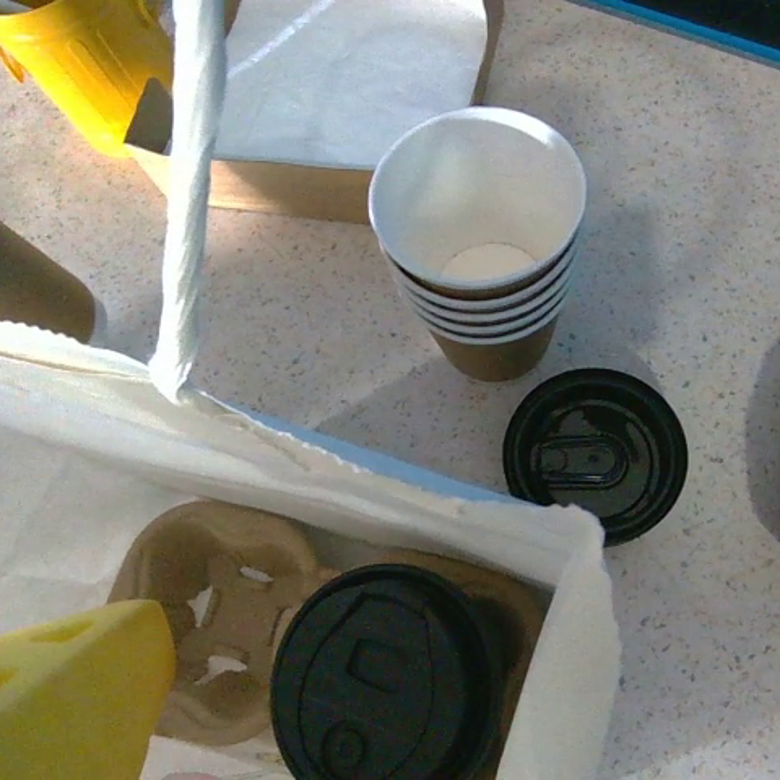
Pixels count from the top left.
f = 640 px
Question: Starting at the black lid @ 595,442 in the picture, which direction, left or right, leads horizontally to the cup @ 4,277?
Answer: Left.

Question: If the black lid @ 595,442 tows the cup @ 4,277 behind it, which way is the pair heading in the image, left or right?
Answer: Right.

